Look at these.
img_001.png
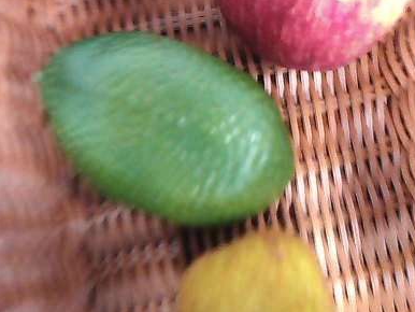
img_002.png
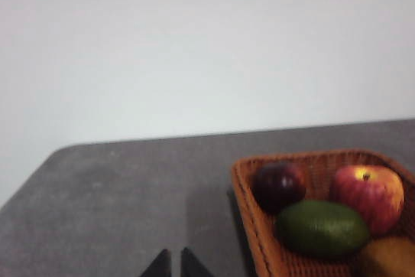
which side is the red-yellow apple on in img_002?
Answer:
right
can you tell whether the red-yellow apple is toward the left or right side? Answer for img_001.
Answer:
right
